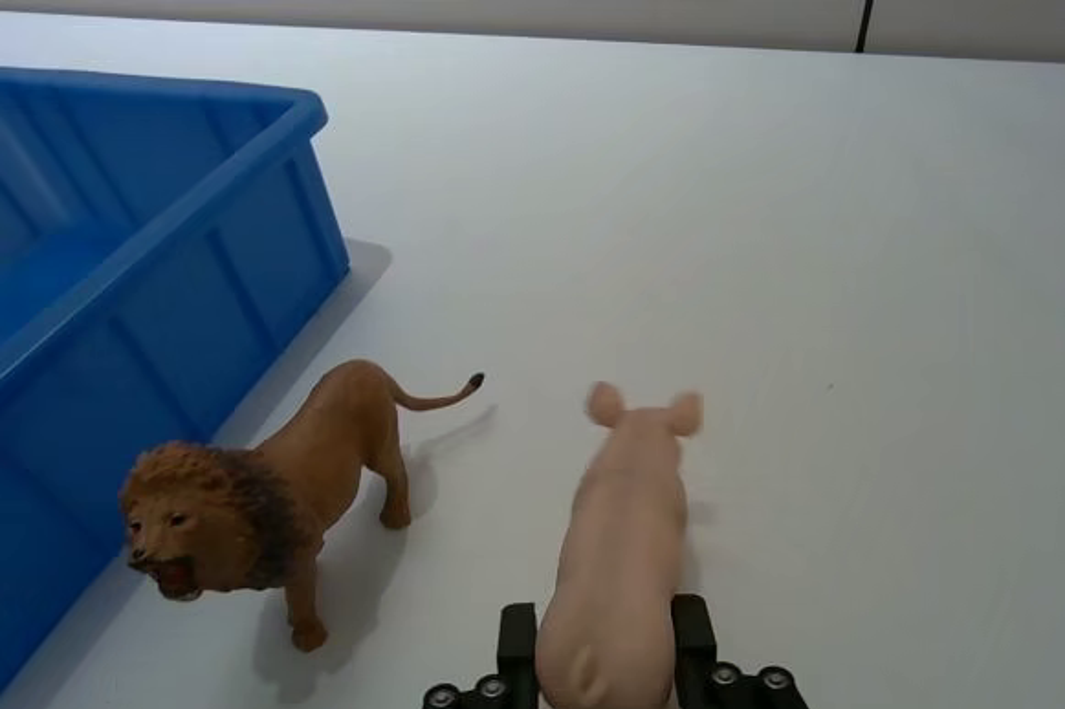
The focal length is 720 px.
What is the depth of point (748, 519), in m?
0.22
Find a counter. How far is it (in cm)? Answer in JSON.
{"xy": [954, 275], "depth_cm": 28.9}
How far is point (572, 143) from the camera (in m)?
0.38
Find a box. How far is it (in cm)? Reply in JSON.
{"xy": [176, 275], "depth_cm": 22.2}
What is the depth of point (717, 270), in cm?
30.2
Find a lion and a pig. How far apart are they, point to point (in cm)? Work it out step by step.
Lion: at (275, 495), depth: about 16.4 cm
Pig: at (624, 495), depth: about 17.2 cm
Gap across the image: about 8.0 cm
Depth gap = 17.2 - 16.4 = 0.8 cm
Total distance = sqrt(gap across the image^2 + depth gap^2) = sqrt(8.0^2 + 0.8^2) = 8.0 cm
